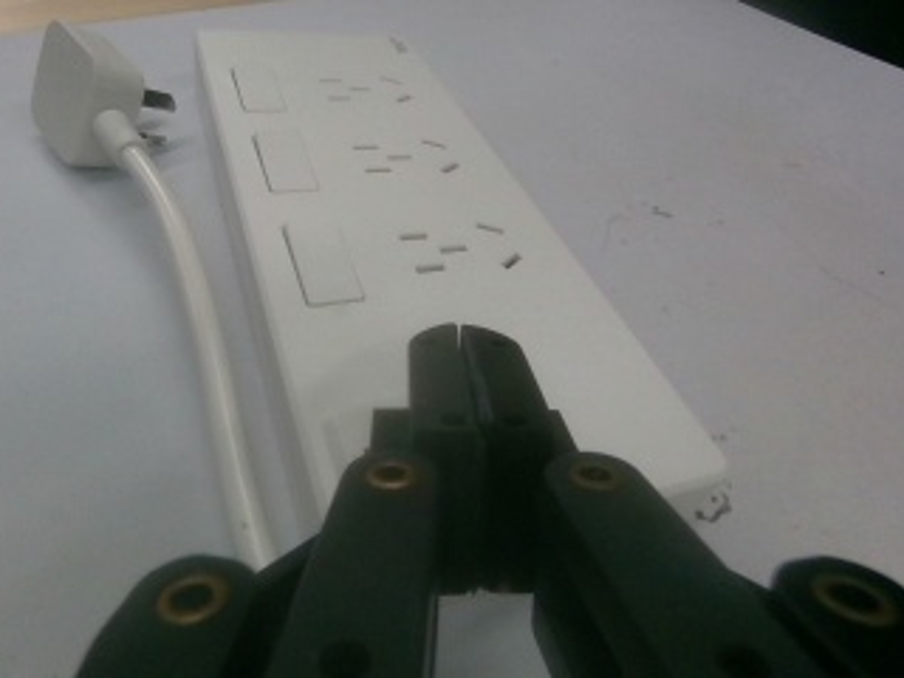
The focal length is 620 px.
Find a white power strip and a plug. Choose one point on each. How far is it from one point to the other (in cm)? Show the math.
White power strip: at (399, 238), depth ≈ 16.2 cm
Plug: at (88, 83), depth ≈ 18.1 cm
Offset across the image ≈ 10.5 cm
Depth offset = 18.1 - 16.2 = 1.9 cm
Straight-line distance = √(offset across the image² + depth offset²) = √(10.5² + 1.9²) = 10.7 cm
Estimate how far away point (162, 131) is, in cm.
22.2
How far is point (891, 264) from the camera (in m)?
0.240
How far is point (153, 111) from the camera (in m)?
0.229
